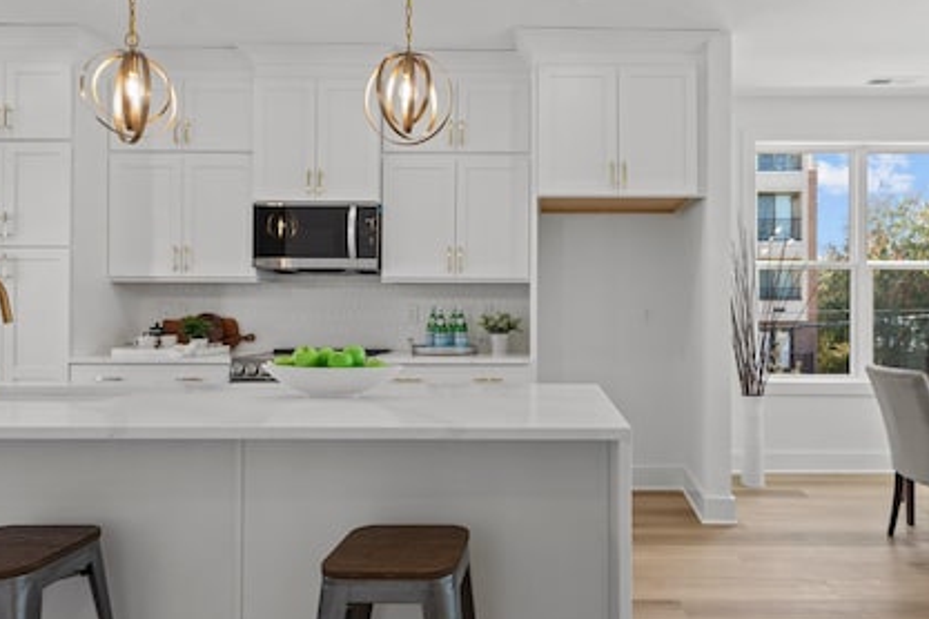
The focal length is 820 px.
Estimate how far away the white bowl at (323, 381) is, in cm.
237.1
